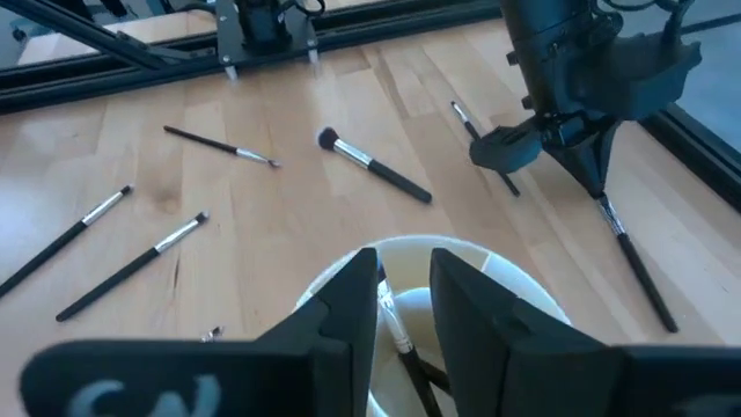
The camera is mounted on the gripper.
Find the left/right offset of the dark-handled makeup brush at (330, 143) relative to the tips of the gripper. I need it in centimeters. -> 5.4 centimeters to the left or so.
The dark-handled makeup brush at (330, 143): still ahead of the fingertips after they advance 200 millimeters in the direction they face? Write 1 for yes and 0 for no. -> 1
